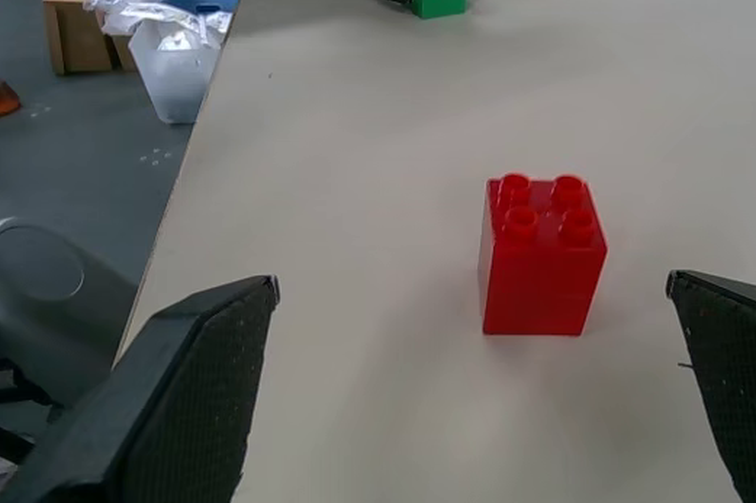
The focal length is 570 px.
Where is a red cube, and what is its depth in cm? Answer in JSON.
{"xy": [540, 254], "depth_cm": 15.3}
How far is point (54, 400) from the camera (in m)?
0.380
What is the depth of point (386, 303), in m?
0.186
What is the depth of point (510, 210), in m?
0.154
